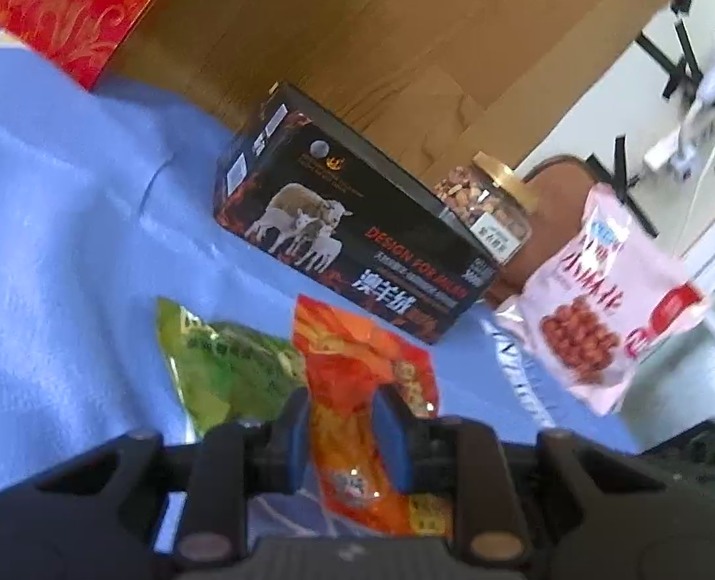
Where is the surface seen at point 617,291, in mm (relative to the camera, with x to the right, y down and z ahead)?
(321, 3, 553)

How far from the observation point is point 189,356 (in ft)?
0.557

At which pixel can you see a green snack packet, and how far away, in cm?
(227, 366), 17.8 cm

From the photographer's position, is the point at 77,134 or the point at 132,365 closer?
the point at 132,365

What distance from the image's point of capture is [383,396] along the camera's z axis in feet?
0.442

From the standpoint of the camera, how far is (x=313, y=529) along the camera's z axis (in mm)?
158

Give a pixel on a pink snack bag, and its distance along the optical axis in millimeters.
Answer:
(601, 320), 560 millimeters

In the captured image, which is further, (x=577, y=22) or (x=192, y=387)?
(x=577, y=22)

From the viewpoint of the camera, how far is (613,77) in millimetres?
506

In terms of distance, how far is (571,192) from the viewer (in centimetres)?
57.2

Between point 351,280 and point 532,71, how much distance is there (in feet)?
1.102

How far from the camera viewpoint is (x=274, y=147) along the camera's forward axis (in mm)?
270

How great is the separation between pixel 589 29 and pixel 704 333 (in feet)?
1.728

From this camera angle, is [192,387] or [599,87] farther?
[599,87]

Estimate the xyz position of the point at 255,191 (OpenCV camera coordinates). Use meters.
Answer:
(-0.059, -0.057, 0.280)

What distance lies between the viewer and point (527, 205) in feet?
1.574

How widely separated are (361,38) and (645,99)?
0.385 metres

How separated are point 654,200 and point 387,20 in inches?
18.94

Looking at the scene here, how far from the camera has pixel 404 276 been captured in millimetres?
338

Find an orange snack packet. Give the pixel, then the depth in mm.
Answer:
(363,366), 172 mm
